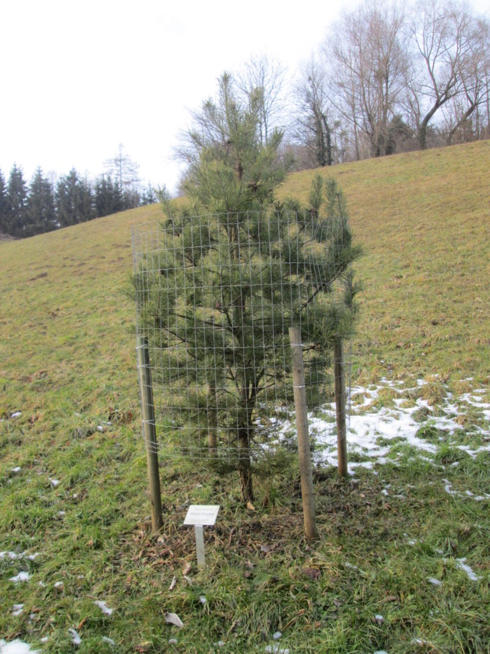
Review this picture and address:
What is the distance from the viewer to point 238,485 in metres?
3.86

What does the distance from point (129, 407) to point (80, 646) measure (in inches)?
127

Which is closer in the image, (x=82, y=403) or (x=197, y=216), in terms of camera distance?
(x=197, y=216)

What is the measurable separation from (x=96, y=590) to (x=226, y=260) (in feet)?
7.54

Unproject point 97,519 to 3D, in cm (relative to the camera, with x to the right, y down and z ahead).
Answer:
(-120, 157, 355)

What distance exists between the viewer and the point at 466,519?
10.0 feet

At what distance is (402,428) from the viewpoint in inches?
179

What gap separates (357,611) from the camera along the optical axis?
238 cm

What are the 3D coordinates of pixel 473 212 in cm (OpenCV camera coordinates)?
(630, -315, 1200)

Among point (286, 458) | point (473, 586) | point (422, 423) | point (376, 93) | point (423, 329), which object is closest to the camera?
point (473, 586)

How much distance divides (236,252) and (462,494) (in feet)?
8.40

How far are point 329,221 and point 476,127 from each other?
29683 mm

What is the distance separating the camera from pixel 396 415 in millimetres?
4789

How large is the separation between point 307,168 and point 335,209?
85.9 ft

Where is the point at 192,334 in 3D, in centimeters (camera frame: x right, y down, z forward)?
(-38, 5, 318)

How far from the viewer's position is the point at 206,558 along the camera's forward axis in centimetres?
291

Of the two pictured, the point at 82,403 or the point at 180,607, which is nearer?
the point at 180,607

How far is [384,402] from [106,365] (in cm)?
420

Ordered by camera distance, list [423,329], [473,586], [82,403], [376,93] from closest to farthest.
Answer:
[473,586] < [82,403] < [423,329] < [376,93]

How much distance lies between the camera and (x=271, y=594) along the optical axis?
2516mm

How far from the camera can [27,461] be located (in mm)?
4520

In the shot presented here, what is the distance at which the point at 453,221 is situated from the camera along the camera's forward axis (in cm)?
1173

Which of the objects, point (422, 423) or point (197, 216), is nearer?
point (197, 216)
